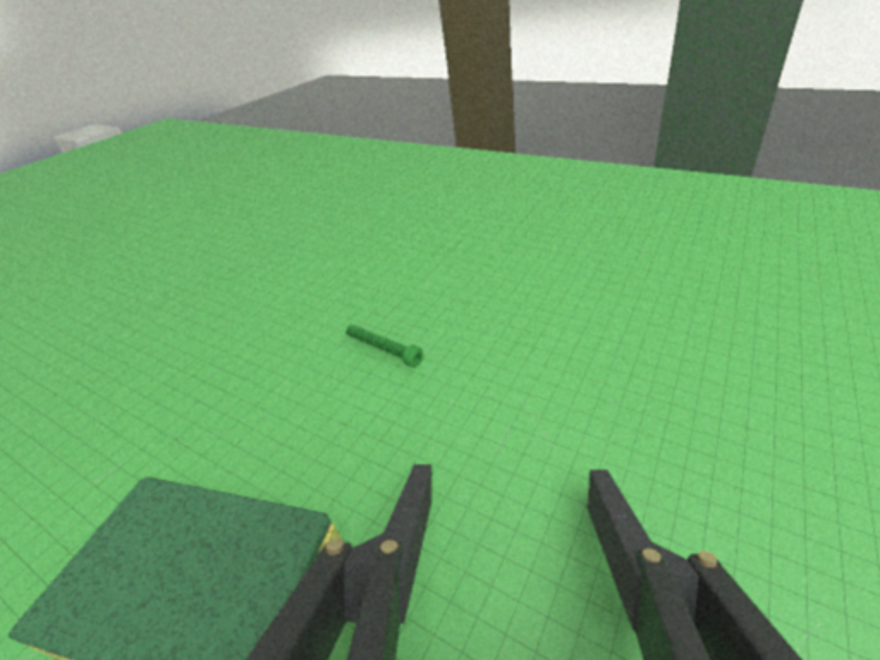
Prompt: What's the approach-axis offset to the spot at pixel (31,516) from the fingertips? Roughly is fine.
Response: 22 mm

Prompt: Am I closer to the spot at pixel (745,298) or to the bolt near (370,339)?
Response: the bolt near (370,339)

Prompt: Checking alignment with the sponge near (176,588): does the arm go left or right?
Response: left

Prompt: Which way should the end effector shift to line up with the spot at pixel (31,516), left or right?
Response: left

